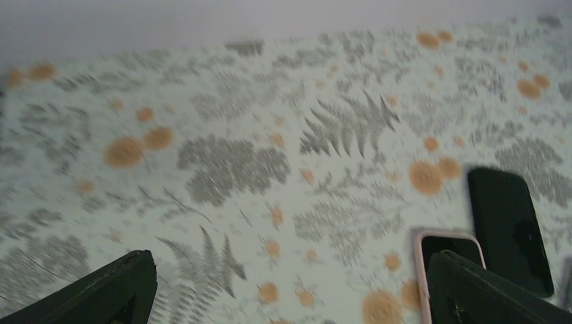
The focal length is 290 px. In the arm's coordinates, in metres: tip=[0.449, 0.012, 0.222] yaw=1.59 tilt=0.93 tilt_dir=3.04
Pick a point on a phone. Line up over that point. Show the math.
Phone: at (507, 229)
Where the gripper would land: (261, 299)
Offset right in the picture ~ 0.287 m
Offset up in the picture ~ 0.072 m
Picture right, in the arm's axes = (cos(yaw), sin(yaw)) = (cos(1.59), sin(1.59)) = (-0.019, 1.000)
Picture up, in the arm's axes = (-sin(yaw), cos(yaw)) = (-1.000, -0.019)
Move = offset right * picture right + offset up * picture up = 0.287 * (-0.019, 1.000) + 0.072 * (-1.000, -0.019) = (-0.077, 0.286) m
Target = tip + move = (0.449, 0.012) + (-0.077, 0.286) = (0.372, 0.298) m
Distance to move = sqrt((-0.077)**2 + 0.286**2) = 0.296 m
Lined up before the move (within 0.02 m)? 0.296 >= 0.02, so no
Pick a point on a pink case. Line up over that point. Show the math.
Pink case: at (427, 232)
Where the gripper would land: (261, 299)
Offset right in the picture ~ 0.186 m
Offset up in the picture ~ 0.067 m
Picture right, in the arm's axes = (cos(yaw), sin(yaw)) = (cos(1.59), sin(1.59)) = (-0.019, 1.000)
Picture up, in the arm's axes = (-sin(yaw), cos(yaw)) = (-1.000, -0.019)
Move = offset right * picture right + offset up * picture up = 0.186 * (-0.019, 1.000) + 0.067 * (-1.000, -0.019) = (-0.071, 0.185) m
Target = tip + move = (0.449, 0.012) + (-0.071, 0.185) = (0.378, 0.197) m
Distance to move = sqrt((-0.071)**2 + 0.185**2) = 0.198 m
Lined up before the move (within 0.02 m)? 0.198 >= 0.02, so no
